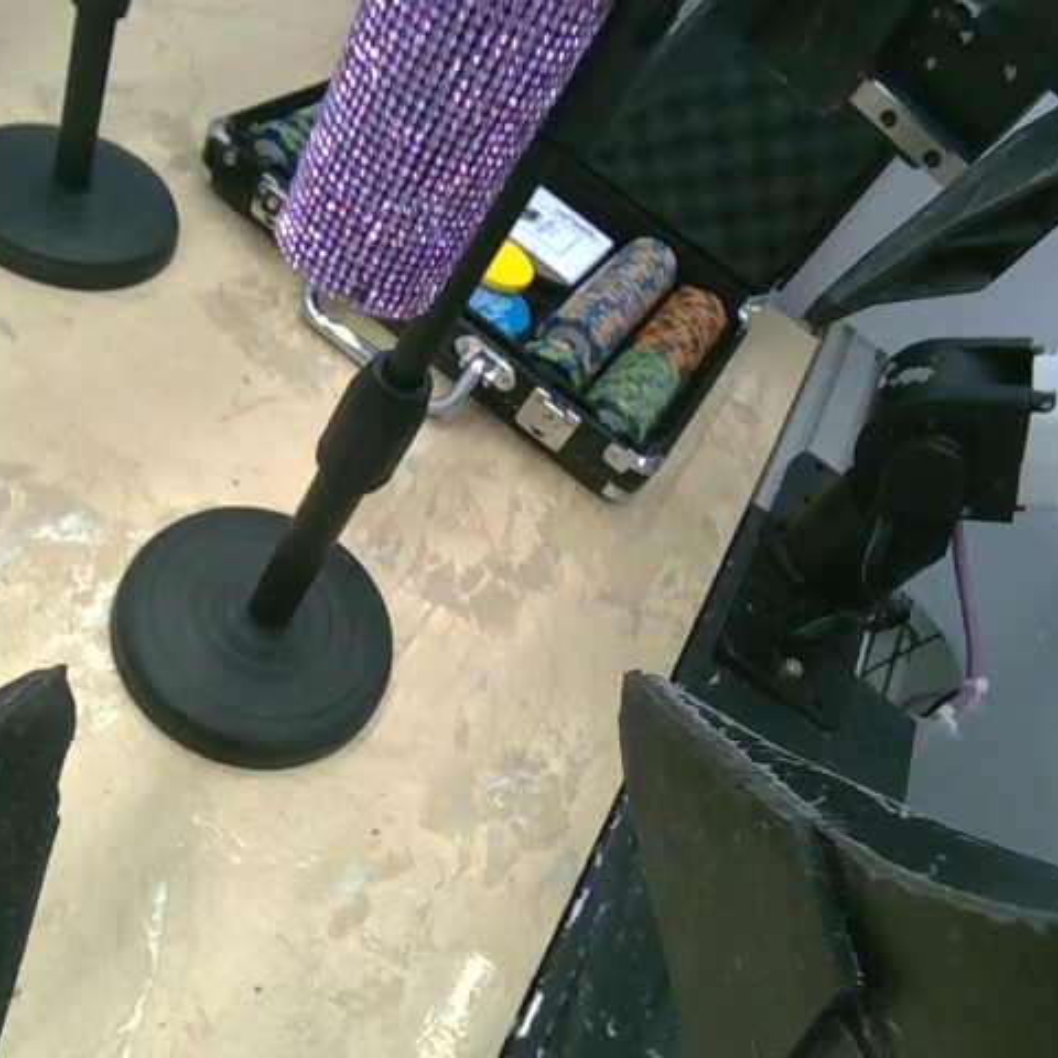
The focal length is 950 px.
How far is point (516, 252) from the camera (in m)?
0.57
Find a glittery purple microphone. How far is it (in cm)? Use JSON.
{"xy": [455, 67], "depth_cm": 15.3}
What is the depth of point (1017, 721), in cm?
52.1
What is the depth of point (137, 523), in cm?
38.3
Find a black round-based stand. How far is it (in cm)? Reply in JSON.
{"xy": [254, 693], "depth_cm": 34.3}
